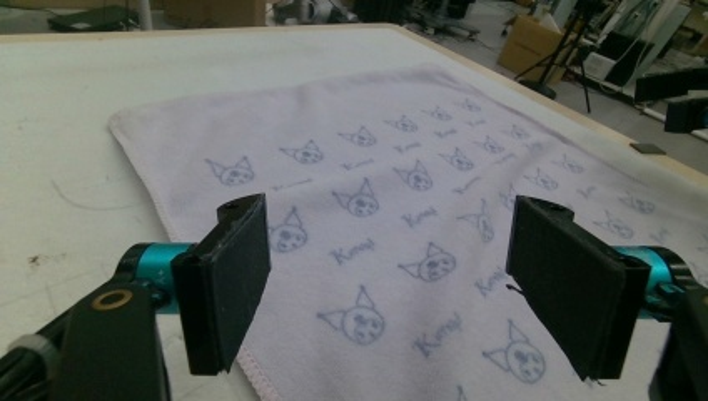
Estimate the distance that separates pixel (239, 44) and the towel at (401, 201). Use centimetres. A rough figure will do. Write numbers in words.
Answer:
Twenty-seven centimetres.
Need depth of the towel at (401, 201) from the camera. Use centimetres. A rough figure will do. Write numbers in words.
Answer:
Twenty-four centimetres.
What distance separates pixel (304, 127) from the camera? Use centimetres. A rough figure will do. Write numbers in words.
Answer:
Twenty-eight centimetres.
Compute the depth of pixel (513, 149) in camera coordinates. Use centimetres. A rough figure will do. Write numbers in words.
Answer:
Thirty-three centimetres.
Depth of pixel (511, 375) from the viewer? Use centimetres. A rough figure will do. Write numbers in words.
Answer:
Sixteen centimetres.
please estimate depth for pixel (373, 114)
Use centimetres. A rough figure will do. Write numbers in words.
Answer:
Thirty-three centimetres.
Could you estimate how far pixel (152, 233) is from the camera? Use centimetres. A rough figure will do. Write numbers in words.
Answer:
Eighteen centimetres.
